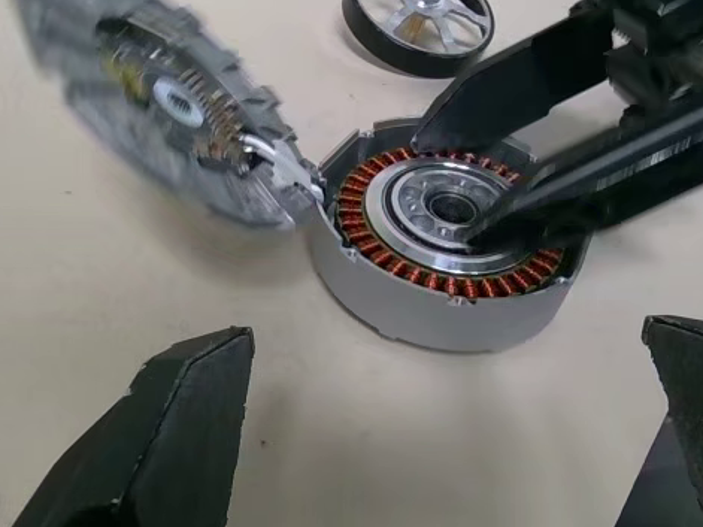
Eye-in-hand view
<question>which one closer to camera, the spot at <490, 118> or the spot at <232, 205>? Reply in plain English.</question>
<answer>I'd say the spot at <232, 205>.</answer>
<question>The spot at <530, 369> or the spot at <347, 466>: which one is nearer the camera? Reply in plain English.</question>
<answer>Looks like the spot at <347, 466>.</answer>
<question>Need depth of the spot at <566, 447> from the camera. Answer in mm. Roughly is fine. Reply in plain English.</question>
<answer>Close to 155 mm.</answer>
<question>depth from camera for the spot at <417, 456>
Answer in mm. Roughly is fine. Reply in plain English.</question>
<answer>That's 147 mm.</answer>
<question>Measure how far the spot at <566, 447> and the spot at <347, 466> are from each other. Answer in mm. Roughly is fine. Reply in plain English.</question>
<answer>Looks like 59 mm.</answer>
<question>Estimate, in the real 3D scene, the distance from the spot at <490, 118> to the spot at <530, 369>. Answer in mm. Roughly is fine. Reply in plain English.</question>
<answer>About 88 mm, straight-line.</answer>
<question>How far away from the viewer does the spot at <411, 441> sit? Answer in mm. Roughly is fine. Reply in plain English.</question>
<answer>That's 150 mm.</answer>
